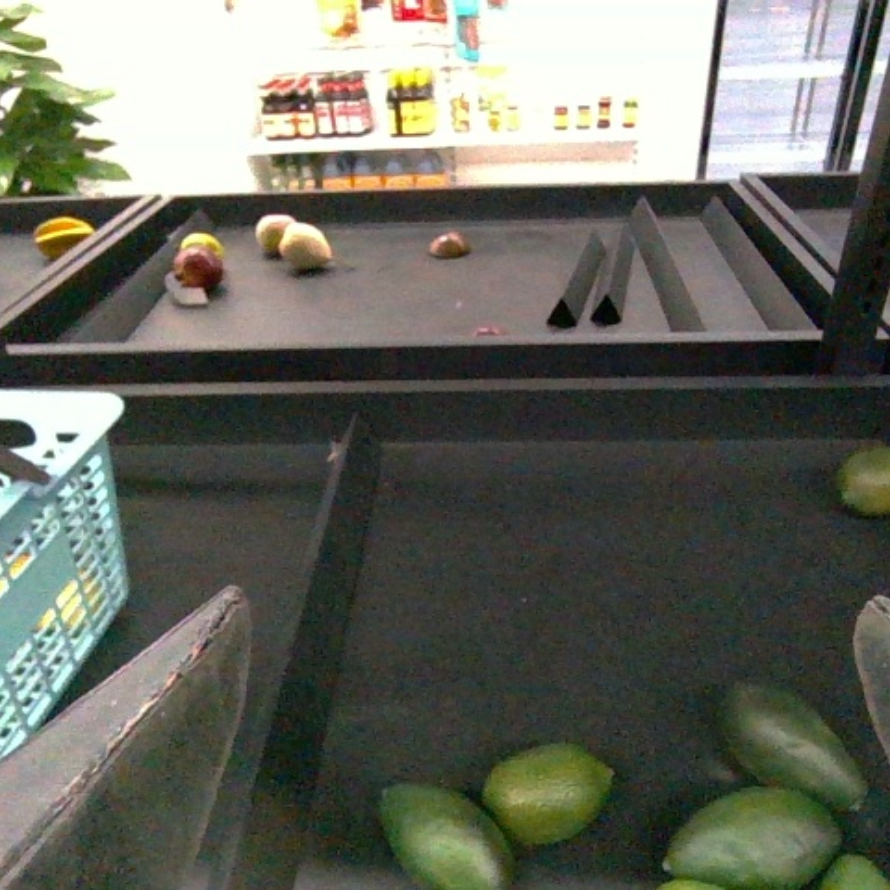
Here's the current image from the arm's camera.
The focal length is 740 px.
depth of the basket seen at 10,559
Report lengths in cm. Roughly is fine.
46

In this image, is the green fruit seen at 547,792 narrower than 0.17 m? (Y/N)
Y

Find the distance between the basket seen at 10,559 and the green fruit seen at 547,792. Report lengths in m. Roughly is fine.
0.37

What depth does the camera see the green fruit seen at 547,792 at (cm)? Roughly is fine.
45

